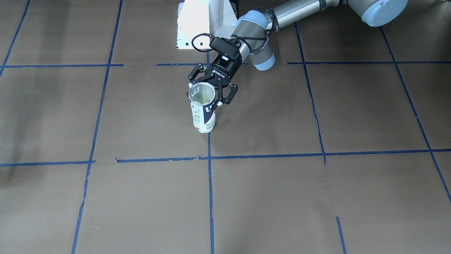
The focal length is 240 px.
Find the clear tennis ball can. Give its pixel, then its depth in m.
(202, 95), 0.764 m
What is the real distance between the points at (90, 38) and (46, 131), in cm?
42.8
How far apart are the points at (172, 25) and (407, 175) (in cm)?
108.5
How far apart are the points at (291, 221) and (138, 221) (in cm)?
47.4
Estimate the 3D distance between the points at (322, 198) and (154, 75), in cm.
75.9
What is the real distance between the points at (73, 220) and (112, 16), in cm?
84.1
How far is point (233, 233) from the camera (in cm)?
74.2
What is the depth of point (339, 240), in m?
0.742
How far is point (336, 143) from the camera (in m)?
0.879
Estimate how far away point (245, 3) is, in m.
1.142
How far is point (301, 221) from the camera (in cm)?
76.3
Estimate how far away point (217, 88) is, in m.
0.708
